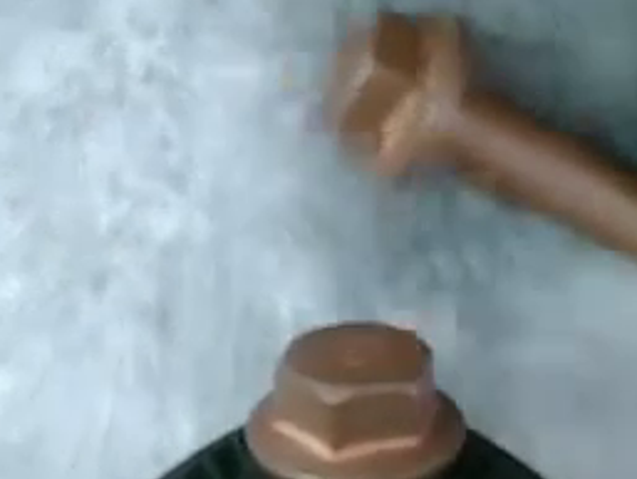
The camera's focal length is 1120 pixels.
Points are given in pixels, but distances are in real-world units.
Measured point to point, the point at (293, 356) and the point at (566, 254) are 4 cm apart.
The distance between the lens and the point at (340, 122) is 12 cm.
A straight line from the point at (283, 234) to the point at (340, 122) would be 2 cm long.
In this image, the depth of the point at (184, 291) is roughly 14 cm.
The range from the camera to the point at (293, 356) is 11 cm.
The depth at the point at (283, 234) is 13 cm.
